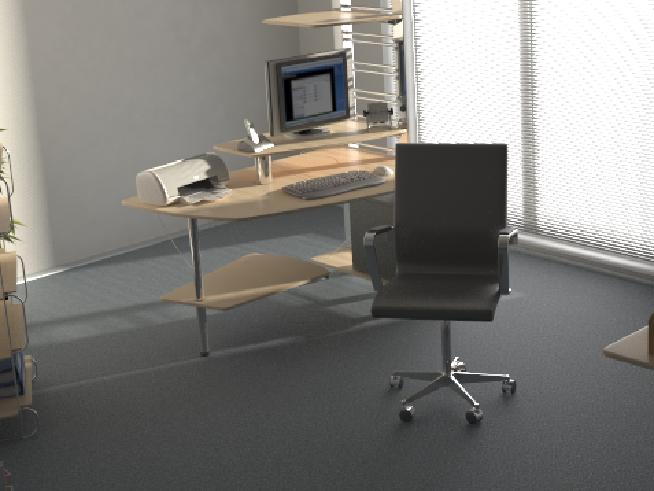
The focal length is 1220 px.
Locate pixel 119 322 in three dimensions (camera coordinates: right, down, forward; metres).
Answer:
(-1.06, 0.39, 6.33)

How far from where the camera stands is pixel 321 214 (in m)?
7.98

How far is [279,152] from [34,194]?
71.4 inches

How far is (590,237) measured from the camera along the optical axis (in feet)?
22.0

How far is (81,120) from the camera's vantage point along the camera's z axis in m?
7.11

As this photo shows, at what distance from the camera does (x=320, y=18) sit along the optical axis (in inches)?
239

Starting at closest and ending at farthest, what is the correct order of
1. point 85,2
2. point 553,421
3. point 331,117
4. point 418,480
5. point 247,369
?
1. point 418,480
2. point 553,421
3. point 247,369
4. point 331,117
5. point 85,2

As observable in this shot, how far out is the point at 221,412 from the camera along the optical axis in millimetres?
5250

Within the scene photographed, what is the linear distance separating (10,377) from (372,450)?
157cm

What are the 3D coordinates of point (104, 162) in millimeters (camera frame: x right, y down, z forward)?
(-1315, -495, 7267)

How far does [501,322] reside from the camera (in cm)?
599

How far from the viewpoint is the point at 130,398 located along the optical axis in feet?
17.9

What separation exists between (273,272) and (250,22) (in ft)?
7.57

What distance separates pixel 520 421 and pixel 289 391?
1.04m

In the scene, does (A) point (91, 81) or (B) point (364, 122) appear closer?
(B) point (364, 122)

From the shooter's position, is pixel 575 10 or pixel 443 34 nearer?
pixel 575 10

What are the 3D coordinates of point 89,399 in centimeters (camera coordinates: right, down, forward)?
(-104, 68, 546)

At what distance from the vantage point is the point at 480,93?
7.02m

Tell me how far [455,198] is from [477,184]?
0.36 feet

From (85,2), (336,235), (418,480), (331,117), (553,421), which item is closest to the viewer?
(418,480)

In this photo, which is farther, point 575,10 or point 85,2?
point 85,2

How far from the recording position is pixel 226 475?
4717 mm

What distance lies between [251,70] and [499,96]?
69.7 inches
